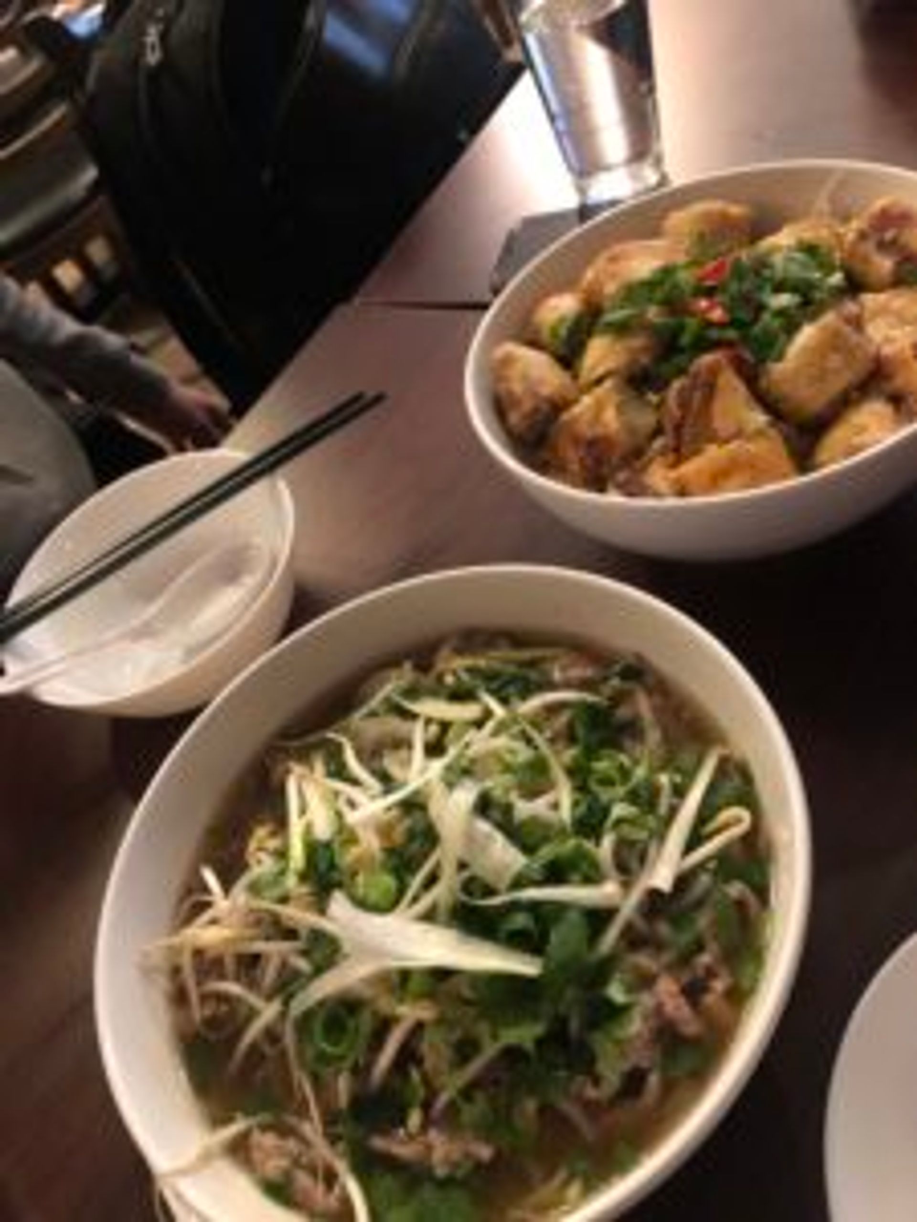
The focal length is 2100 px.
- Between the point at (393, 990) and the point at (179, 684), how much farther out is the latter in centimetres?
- 12.5cm.
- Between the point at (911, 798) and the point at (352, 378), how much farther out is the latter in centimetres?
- 22.1cm.
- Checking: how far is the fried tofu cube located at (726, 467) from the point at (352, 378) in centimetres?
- 23.7cm.
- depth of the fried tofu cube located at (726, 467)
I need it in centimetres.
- 69.4cm.
